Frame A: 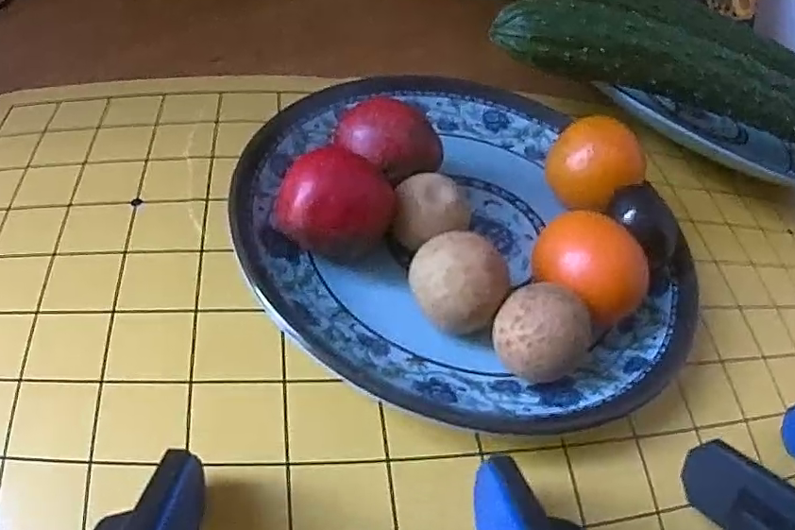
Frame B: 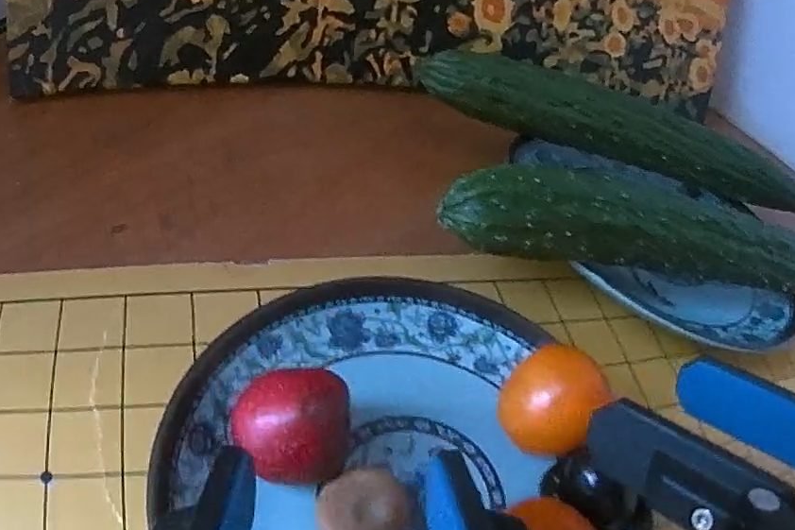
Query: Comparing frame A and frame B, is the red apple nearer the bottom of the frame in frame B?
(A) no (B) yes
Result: (B) yes
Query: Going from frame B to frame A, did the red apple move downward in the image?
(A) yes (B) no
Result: (B) no
